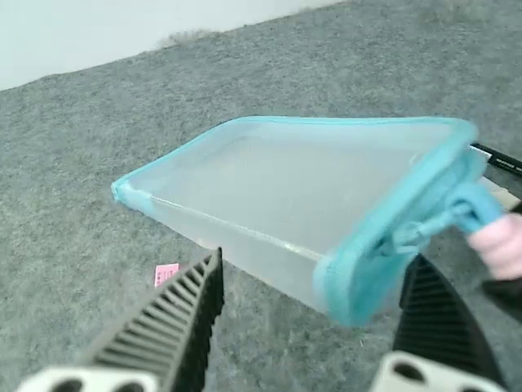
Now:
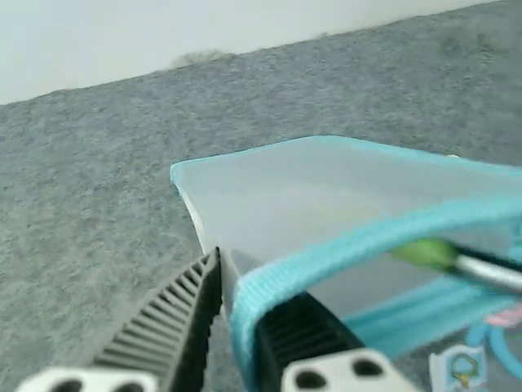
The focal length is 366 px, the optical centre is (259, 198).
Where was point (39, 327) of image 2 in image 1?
[59, 302]
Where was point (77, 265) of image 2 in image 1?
[88, 246]
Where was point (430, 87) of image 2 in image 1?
[408, 62]
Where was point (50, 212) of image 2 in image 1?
[57, 197]
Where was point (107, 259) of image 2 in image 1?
[114, 239]
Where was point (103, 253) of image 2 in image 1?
[110, 234]
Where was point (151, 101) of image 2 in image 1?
[141, 84]
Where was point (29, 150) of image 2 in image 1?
[29, 138]
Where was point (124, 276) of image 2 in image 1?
[132, 254]
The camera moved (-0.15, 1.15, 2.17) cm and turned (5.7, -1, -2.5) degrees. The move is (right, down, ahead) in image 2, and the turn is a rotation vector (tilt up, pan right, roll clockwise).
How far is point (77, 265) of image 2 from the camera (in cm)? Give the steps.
In image 1: (88, 246)
Lens distortion: small
Corrected for the turn = (88, 246) rotated by (-5.7, 1, 2.5) degrees = (90, 276)
Parallax in x = 90 − 77 = 13 px
Pixels from centre = 90 − 259 = -169 px
Depth = (focal length × move right − pixels from centre × move ahead) ÷ parallax = (366 × (-0.15) − (-169) × 2.17) ÷ 13 = (-54.9 − (-366.73)) ÷ 13 = 311.83 ÷ 13 = 24.0 cm
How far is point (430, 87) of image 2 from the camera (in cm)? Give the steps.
In image 1: (408, 62)
Lens distortion: small
Corrected for the turn = (408, 62) rotated by (-5.7, 1, 2.5) degrees = (416, 108)
Parallax in y = 108 − 87 = 21 px
Pixels from centre = 108 − 198 = -90 px
Depth = (focal length × move down − pixels from centre × move ahead) ÷ parallax = (366 × 1.15 − (-90) × 2.17) ÷ 21 = (420.9 − (-195.3)) ÷ 21 = 616.2 ÷ 21 = 29.3 cm
